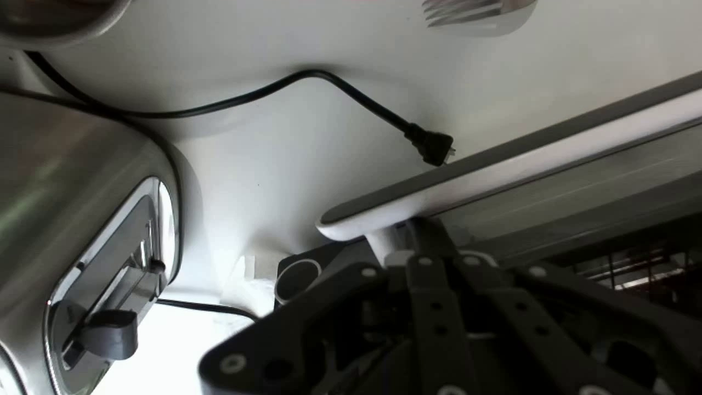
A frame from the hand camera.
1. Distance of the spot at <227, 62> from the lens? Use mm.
~298 mm
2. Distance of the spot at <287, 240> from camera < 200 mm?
no
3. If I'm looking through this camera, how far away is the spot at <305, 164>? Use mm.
~348 mm
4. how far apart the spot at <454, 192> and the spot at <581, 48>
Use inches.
~8.6 in
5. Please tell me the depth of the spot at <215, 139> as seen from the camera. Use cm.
~33.4 cm
